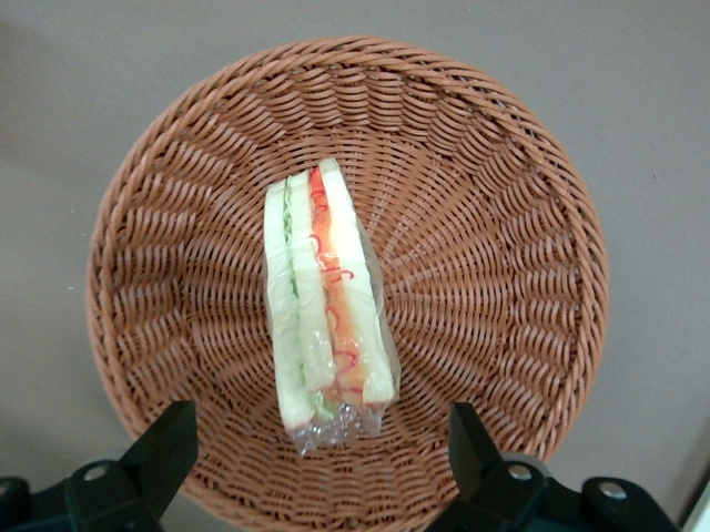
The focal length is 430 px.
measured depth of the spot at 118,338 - 24.9 centimeters
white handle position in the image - White handle not visible
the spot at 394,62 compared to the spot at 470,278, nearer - The spot at 394,62
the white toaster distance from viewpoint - Not visible
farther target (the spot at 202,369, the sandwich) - The spot at 202,369
